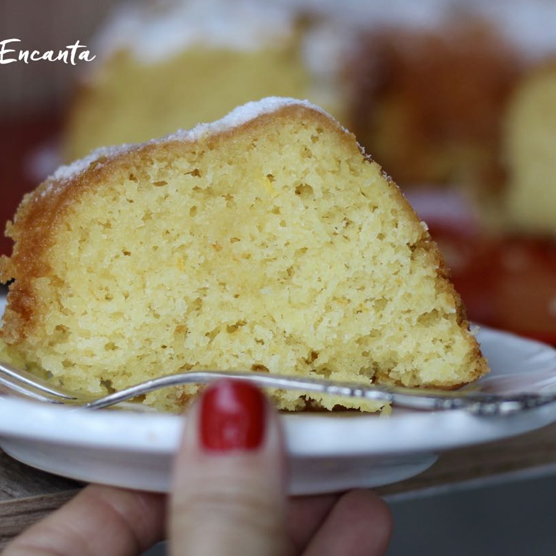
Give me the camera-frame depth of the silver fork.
Around 329 mm.

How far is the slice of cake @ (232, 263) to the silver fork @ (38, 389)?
It comes to 51 mm.

